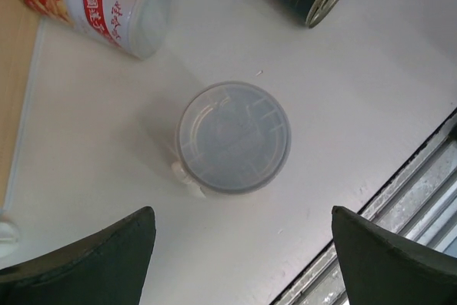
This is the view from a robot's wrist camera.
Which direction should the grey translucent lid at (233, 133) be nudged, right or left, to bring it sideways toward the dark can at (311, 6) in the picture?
Right
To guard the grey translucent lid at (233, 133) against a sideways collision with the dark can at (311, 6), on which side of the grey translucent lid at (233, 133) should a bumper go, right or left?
Right
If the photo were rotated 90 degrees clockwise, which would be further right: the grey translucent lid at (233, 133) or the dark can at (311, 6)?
The dark can
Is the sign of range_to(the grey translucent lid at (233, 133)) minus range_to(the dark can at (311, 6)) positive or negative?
Negative
